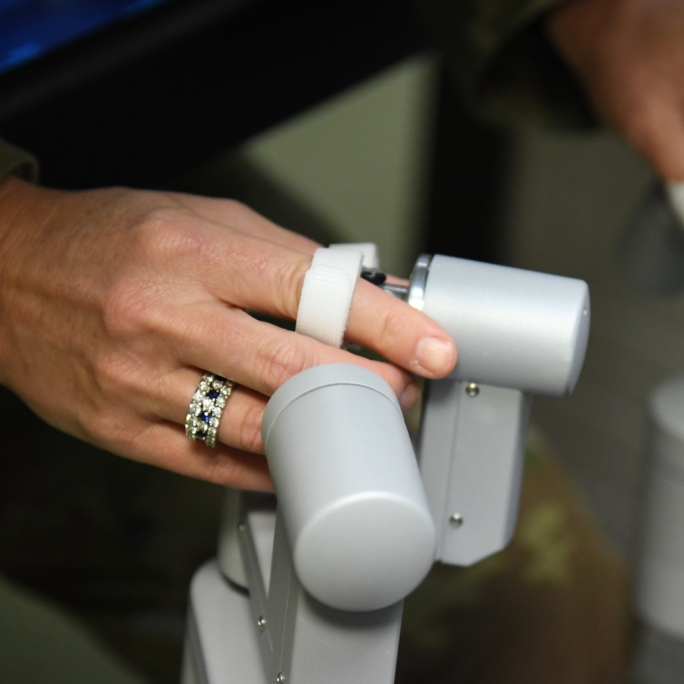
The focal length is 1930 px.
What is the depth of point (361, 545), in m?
0.501
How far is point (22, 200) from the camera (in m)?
0.636
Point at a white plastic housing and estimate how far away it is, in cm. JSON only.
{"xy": [348, 487], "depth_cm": 49.9}
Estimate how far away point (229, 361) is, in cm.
57.3
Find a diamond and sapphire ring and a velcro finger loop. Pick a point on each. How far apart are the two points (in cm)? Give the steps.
Diamond and sapphire ring: pixel (206, 409), depth ≈ 58.3 cm
Velcro finger loop: pixel (327, 294), depth ≈ 56.5 cm
Difference in the image plane ≈ 5.2 cm
Depth difference = 58.3 − 56.5 = 1.8 cm
Total distance = √(difference in the image plane² + depth difference²) = √(5.2² + 1.8²) = 5.5 cm
